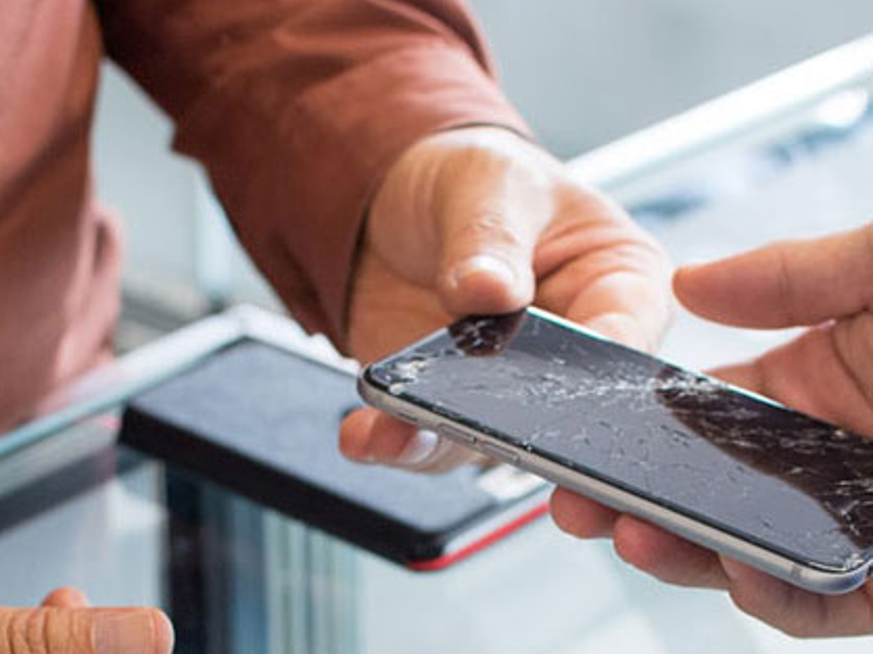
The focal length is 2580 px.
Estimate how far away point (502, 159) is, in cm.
77.2
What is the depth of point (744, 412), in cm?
68.5
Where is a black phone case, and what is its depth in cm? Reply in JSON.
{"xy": [301, 460], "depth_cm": 76.7}
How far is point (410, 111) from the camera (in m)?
0.807
